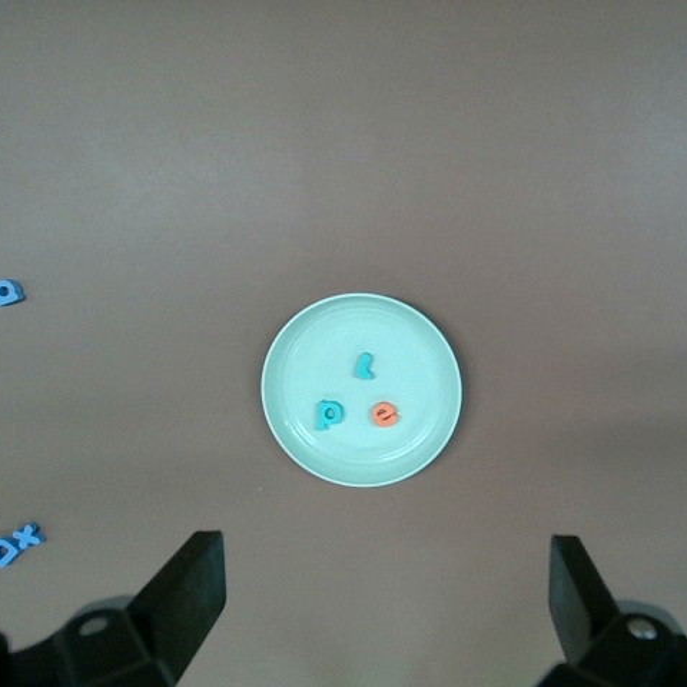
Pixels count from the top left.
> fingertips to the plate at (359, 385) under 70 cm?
Yep
